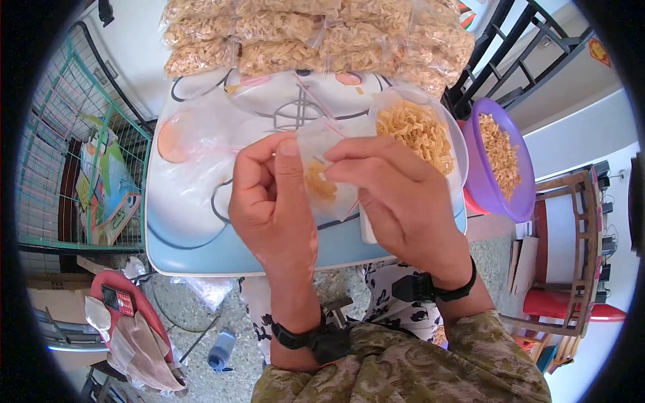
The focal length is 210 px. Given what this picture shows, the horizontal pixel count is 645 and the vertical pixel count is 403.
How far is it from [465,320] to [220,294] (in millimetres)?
738

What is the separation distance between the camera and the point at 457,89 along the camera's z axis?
3.485 feet

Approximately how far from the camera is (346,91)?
13.28 inches

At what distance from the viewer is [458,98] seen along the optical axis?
1.101 metres

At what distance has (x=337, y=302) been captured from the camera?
2.514ft

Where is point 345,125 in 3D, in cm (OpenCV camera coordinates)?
(2.4, -12.5, 32.7)

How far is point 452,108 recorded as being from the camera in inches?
46.06

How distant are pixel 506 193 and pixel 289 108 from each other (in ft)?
2.184

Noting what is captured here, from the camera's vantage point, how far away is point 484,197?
41.7 centimetres

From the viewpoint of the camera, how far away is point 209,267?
25.7cm

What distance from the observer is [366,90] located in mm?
350

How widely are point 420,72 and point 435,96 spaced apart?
76 millimetres

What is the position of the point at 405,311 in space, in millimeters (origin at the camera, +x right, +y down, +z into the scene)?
(162, 238, 385)

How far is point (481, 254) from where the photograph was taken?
103.0cm

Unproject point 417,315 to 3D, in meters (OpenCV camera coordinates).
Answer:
(0.186, 0.245, 0.369)

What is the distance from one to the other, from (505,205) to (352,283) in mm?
644
